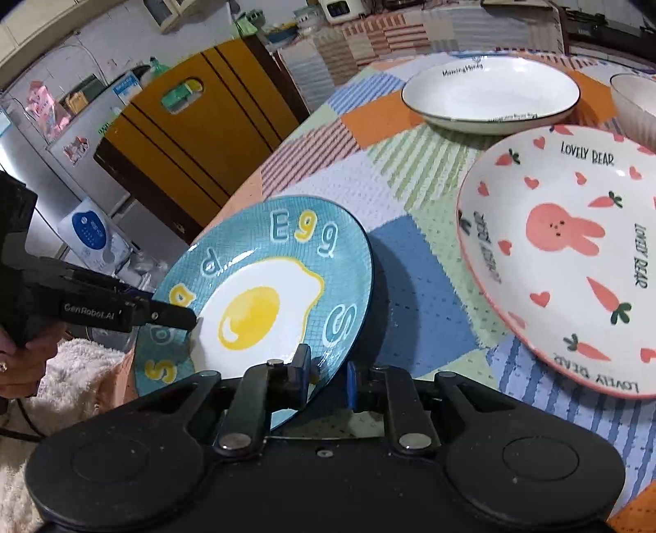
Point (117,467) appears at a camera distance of forty-two millimetres.
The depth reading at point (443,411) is eighty millimetres.
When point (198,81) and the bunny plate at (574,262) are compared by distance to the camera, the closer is the bunny plate at (574,262).
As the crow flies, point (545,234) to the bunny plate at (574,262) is twenty-eight millimetres.
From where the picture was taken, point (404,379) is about ninety millimetres away.
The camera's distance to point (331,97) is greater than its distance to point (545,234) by two hundred ninety-three millimetres.
